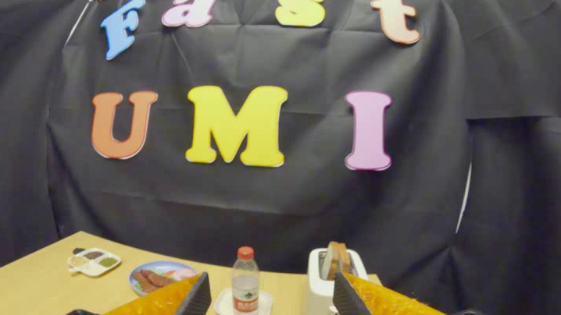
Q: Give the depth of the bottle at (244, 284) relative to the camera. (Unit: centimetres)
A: about 43.7cm
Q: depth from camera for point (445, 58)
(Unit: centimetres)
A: about 70.4cm
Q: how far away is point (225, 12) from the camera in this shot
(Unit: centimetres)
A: about 80.7cm
